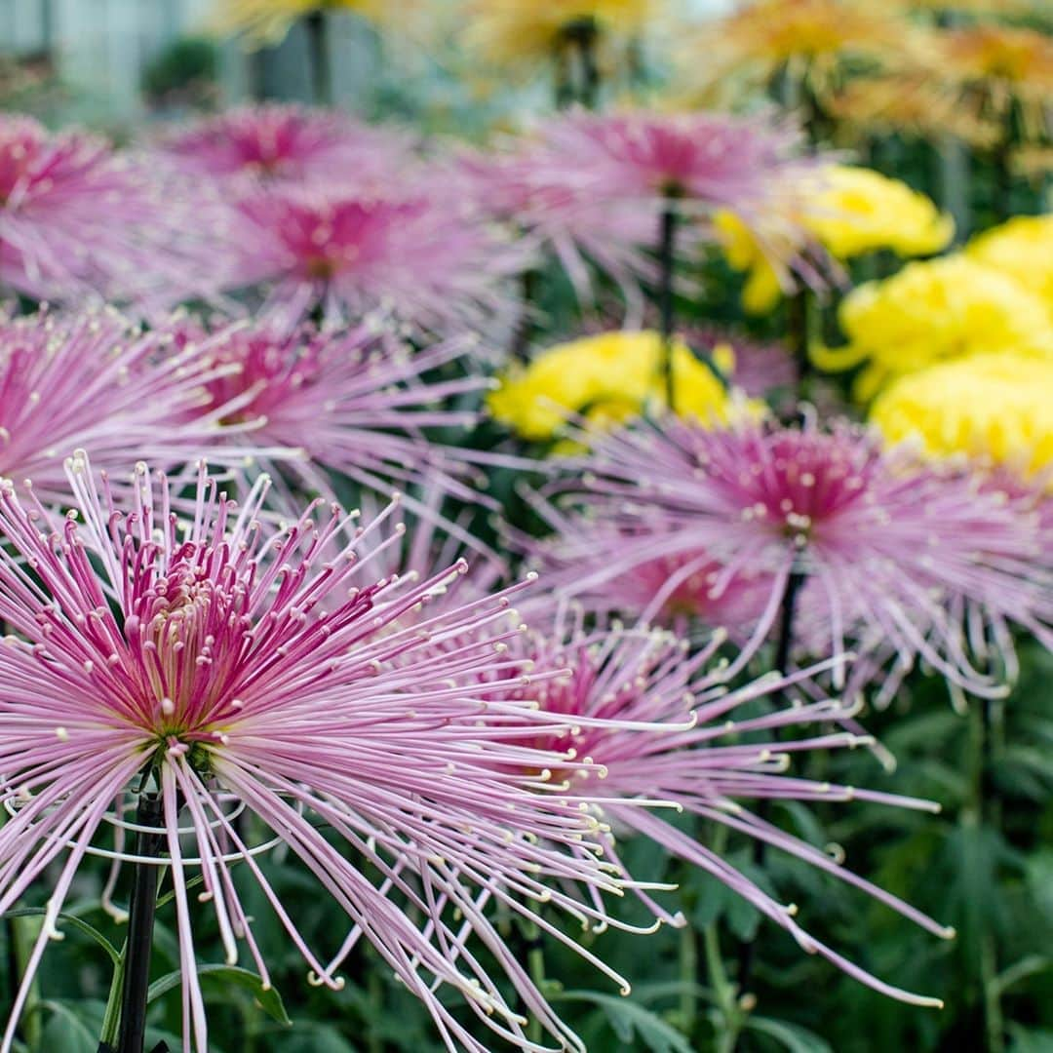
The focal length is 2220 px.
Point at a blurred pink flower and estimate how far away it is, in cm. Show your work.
Position in the image: (376, 259)
Edge pixels: (241, 240), (517, 272)
Size in the image = sqrt((517 - 241)^2 + (272 - 240)^2) = 278 px
Actual size: about 17.5 cm
Distance = focal length * actual size / size in the image = 2220 * 17.5 / 278 = 139.7 cm
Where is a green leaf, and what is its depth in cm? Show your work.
Position in the image: (227, 977)
Edge pixels: (154, 981), (280, 996)
Size in the image = sqrt((280 - 154)^2 + (996 - 981)^2) = 127 px
Actual size: about 4.9 cm
Distance = focal length * actual size / size in the image = 2220 * 4.9 / 127 = 85.7 cm
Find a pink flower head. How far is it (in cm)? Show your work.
Position in the image: (695, 756)
Edge pixels: (530, 633), (938, 1002)
Size in the image = sqrt((938 - 530)^2 + (1002 - 633)^2) = 550 px
Actual size: about 24.6 cm
Distance = focal length * actual size / size in the image = 2220 * 24.6 / 550 = 99.3 cm
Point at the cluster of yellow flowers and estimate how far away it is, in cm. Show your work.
Position in the image: (606, 385)
Edge pixels: (490, 394), (719, 377)
Size in the image = sqrt((719 - 490)^2 + (394 - 377)^2) = 230 px
Actual size: about 15.0 cm
Distance = focal length * actual size / size in the image = 2220 * 15.0 / 230 = 144.8 cm
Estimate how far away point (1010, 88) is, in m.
1.835
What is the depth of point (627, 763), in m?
0.975
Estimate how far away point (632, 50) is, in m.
1.919
